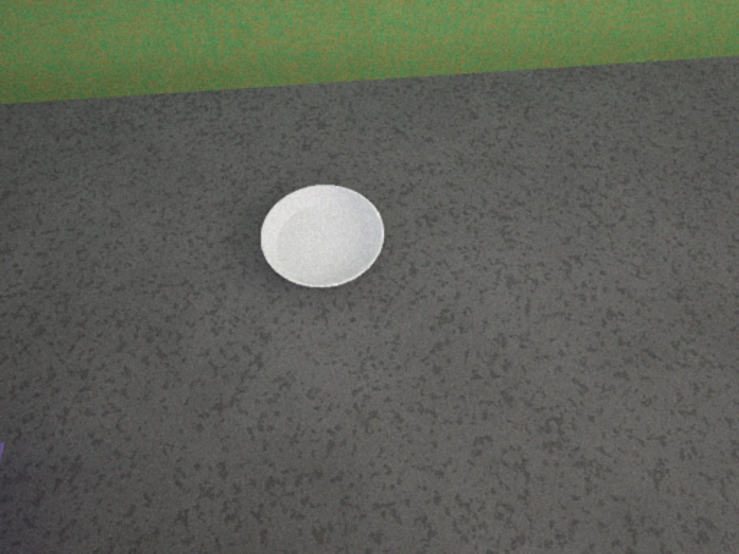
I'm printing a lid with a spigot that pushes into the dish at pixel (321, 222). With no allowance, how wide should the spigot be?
~7.3cm.
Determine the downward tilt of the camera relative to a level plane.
~61°.
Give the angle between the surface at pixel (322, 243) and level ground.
~0°.
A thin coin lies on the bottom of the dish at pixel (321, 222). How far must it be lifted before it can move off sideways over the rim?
~1.1cm.
